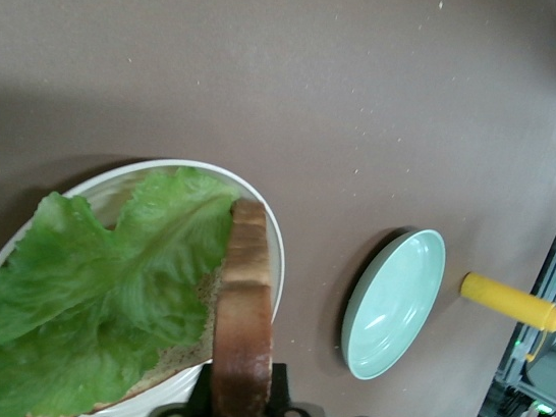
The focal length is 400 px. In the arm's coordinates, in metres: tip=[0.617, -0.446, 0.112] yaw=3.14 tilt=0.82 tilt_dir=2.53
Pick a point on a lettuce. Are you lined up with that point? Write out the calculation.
Lettuce: at (92, 303)
Spot straight below the gripper: (160, 305)
Error right in the picture ~ -0.030 m
Error up in the picture ~ 0.011 m
Picture right, in the arm's axes = (cos(yaw), sin(yaw)) = (cos(3.14), sin(3.14)) = (-1.000, 0.002)
Picture up, in the arm's axes = (-sin(yaw), cos(yaw)) = (-0.002, -1.000)
Move = error right * picture right + error up * picture up = -0.030 * (-1.000, 0.002) + 0.011 * (-0.002, -1.000) = (0.030, -0.011) m
Goal = tip + move = (0.617, -0.446) + (0.030, -0.011) = (0.647, -0.457) m
Length of the move = sqrt(0.030**2 + (-0.011)**2) = 0.032 m
Lined up (within 0.02 m)? 0.032 >= 0.02, so no
